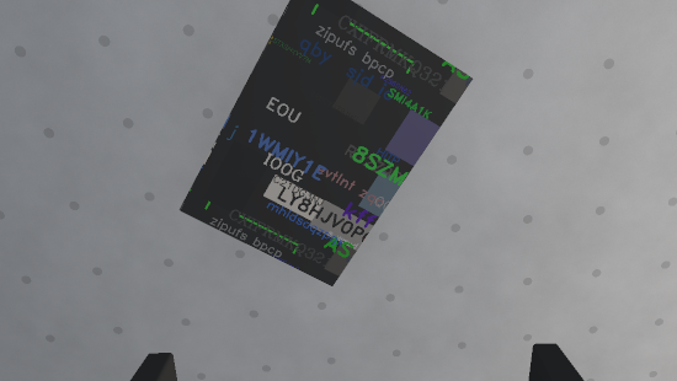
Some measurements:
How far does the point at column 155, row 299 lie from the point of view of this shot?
0.404 m
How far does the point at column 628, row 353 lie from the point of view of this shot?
0.423 m
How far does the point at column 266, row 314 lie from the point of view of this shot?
0.409 m
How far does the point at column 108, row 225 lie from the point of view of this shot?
0.380 m
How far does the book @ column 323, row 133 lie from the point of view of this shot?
0.336 m
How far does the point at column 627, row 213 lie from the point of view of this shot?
0.375 m
